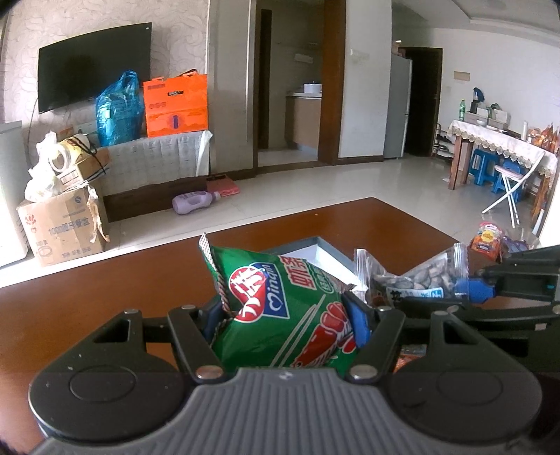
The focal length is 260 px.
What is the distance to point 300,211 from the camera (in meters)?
1.698

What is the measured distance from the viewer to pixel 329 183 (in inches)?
87.55

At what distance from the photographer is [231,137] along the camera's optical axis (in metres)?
2.069

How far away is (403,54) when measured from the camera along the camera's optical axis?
2622 millimetres

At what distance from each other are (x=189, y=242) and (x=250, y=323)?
0.395 metres

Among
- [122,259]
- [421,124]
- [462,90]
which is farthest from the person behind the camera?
[421,124]

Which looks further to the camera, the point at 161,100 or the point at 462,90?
the point at 462,90

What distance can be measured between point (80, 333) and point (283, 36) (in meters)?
3.884

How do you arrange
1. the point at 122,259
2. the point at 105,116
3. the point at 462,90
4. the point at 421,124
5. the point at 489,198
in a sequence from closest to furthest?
the point at 122,259 < the point at 105,116 < the point at 489,198 < the point at 462,90 < the point at 421,124

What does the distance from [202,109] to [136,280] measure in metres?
1.448

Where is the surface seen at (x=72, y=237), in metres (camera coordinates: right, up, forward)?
(-1.138, -0.004, 1.046)

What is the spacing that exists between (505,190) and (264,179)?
2.981 meters

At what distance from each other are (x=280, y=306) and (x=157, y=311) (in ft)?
0.895

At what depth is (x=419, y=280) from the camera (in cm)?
16.4

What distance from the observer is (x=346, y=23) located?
200.2cm

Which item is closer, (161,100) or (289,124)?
(161,100)

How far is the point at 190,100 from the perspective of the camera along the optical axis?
1.395 m

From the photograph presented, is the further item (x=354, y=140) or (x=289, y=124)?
(x=289, y=124)

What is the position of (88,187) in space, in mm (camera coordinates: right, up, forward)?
(-966, 242, 992)

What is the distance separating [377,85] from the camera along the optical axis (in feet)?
8.517

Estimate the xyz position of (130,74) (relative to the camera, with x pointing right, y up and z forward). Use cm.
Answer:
(-102.4, 106.7, 123.9)

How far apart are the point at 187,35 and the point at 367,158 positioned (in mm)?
2460

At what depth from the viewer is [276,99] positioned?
10.792 ft
